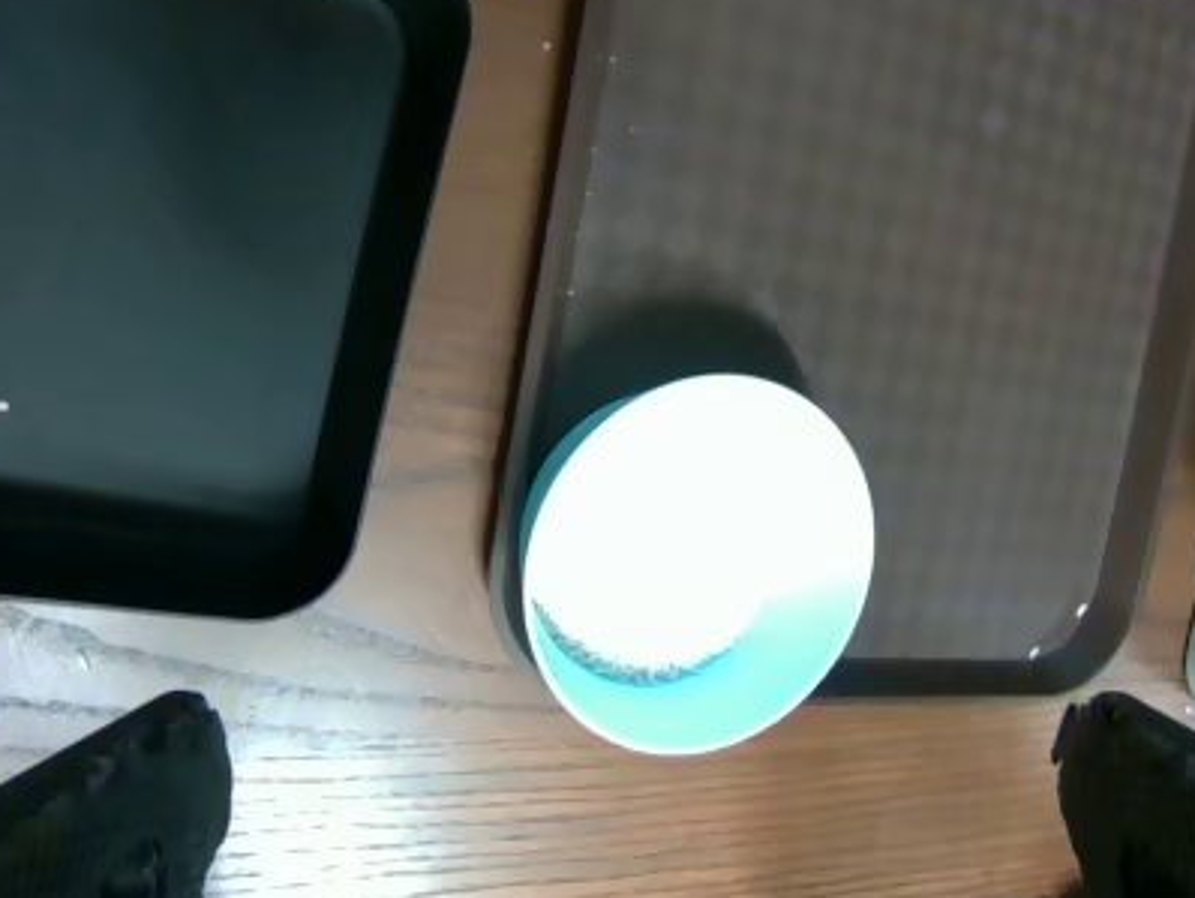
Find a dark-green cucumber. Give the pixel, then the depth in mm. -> can't see any dark-green cucumber
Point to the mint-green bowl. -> x=701, y=560
